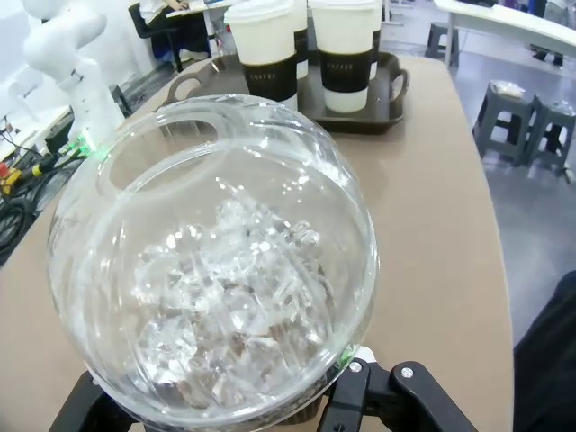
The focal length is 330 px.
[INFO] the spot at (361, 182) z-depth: 35 cm.
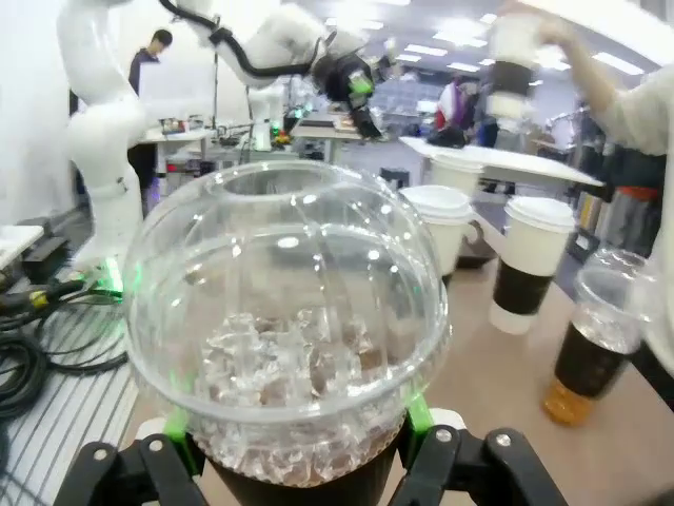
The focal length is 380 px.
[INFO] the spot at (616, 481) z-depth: 24 cm.
